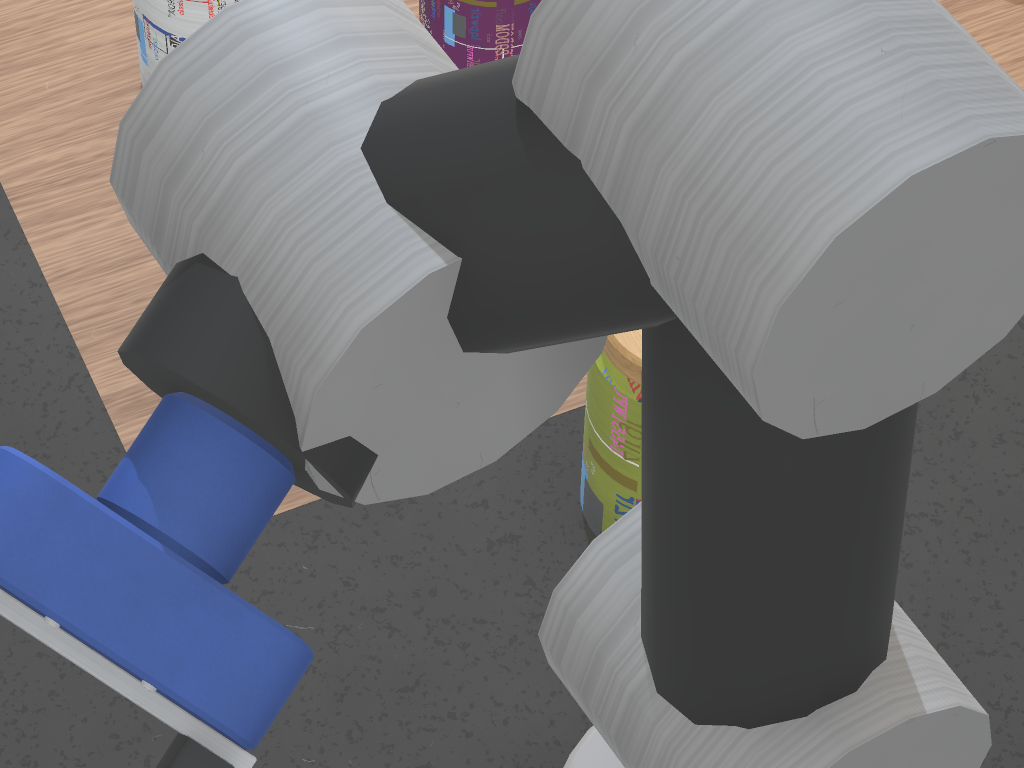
* **distance from camera to the spot at pixel [704, 5] (millimeters):** 868
* **nearer item, the spot at pixel [985, 690] vs the spot at pixel [453, 356]:** spot at pixel [453, 356]
* **the spot at pixel [441, 339] vs the spot at pixel [577, 755] nearer:** spot at pixel [441, 339]
* **Euclidean distance the spot at pixel [985, 690] to the spot at pixel [704, 5] (millimeters):** 510
* **the spot at pixel [381, 324] depth (from camera) (millimeters):** 930
* **the spot at pixel [480, 22] observed depth (millimeters):** 1432
* **the spot at pixel [441, 339] to the spot at pixel [453, 356] dist (millimeters):** 12
